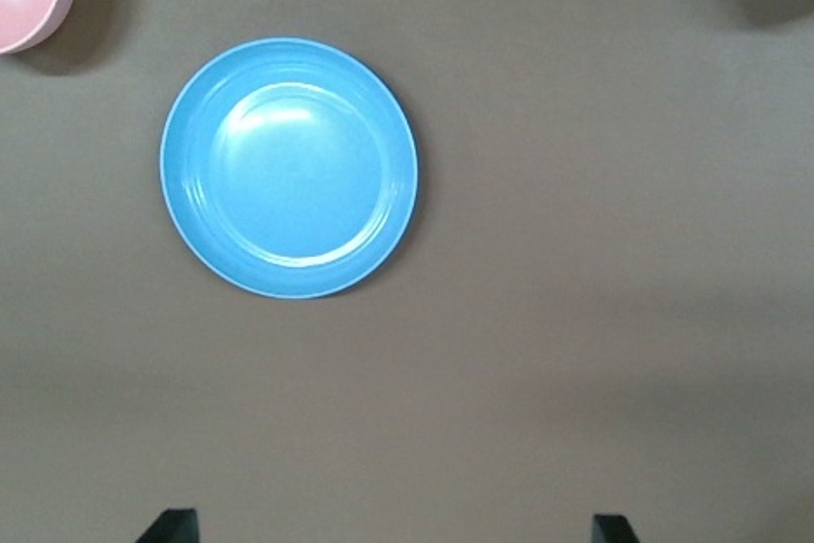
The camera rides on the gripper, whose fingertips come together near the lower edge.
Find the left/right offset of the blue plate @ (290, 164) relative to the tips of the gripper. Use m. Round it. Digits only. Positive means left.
0.11

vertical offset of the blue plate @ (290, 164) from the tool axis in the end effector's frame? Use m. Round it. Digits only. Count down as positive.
-0.11

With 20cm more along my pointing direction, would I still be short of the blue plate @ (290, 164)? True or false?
true

